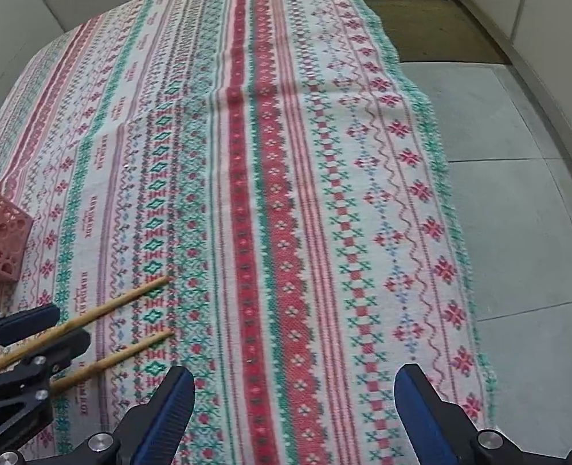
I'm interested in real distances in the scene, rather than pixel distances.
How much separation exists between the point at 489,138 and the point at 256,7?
51.4 centimetres

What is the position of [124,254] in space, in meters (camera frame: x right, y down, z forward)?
(-0.124, 0.014, 0.251)

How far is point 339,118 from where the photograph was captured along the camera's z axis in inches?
10.52

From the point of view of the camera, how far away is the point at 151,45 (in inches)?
15.69

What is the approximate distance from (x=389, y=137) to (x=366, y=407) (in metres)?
0.19

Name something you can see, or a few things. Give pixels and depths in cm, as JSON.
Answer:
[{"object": "grey floor", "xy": [523, 196], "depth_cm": 55.2}]

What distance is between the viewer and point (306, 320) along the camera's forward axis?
20.7 centimetres

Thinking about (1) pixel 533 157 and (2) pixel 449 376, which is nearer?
(2) pixel 449 376

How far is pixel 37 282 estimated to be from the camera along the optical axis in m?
0.26

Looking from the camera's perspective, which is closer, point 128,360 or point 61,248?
point 128,360

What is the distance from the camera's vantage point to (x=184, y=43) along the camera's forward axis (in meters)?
0.38

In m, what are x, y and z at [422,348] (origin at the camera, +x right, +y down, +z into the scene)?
(0.079, 0.065, 0.186)

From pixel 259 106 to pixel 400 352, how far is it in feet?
0.73

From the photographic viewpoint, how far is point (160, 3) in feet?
1.53

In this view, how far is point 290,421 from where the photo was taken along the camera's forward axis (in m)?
0.18

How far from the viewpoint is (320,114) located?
272 millimetres

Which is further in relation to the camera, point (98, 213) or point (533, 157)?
point (533, 157)
